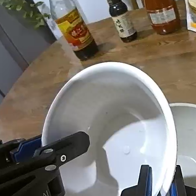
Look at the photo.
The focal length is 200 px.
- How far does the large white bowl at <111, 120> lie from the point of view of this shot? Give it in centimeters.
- It's 17.7 centimeters away.
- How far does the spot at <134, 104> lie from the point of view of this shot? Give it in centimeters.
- It's 16.1 centimeters away.
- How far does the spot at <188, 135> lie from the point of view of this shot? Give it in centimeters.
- It's 20.8 centimeters away.
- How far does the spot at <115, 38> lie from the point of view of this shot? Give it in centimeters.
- It's 55.7 centimeters away.
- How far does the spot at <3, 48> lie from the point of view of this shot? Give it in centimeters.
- It's 124.4 centimeters away.
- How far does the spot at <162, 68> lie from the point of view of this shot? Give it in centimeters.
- It's 37.2 centimeters away.
